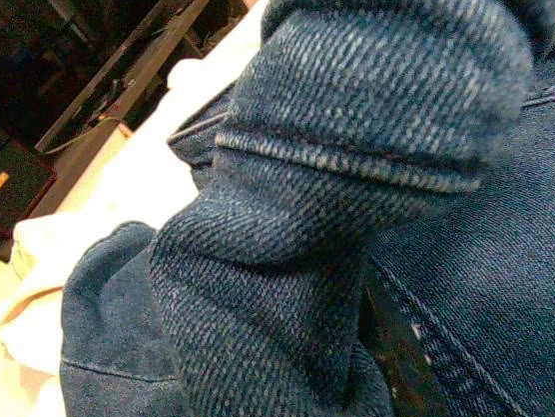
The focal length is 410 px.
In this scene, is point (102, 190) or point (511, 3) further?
point (102, 190)

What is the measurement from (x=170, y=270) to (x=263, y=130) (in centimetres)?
2.6

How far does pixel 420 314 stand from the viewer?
3.47 inches

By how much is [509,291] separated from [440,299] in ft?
0.047

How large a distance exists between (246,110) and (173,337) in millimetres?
37

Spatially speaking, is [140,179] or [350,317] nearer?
[350,317]

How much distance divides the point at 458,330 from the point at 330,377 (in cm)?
3.8

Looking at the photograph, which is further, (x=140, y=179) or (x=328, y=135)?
(x=140, y=179)

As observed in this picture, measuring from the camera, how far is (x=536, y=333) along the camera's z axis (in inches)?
3.25

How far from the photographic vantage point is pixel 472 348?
8.3 centimetres

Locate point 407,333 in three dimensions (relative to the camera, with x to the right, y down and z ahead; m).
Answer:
(0.024, 0.023, 0.073)

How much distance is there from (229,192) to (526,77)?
0.048 meters

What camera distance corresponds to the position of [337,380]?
0.202ft

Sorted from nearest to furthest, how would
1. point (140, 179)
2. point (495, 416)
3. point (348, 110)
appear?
point (348, 110) → point (495, 416) → point (140, 179)

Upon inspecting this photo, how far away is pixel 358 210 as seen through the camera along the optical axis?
57 mm

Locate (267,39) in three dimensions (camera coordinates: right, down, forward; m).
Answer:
(-0.002, -0.028, 0.067)

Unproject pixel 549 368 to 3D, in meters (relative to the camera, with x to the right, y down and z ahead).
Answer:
(0.054, 0.032, 0.081)

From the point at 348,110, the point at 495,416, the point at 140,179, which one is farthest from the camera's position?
the point at 140,179

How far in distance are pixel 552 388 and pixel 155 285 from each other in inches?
3.13

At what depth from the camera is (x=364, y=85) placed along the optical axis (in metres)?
0.055

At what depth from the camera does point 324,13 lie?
0.193 ft

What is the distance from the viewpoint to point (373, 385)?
64 mm

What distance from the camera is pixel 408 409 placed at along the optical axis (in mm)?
62
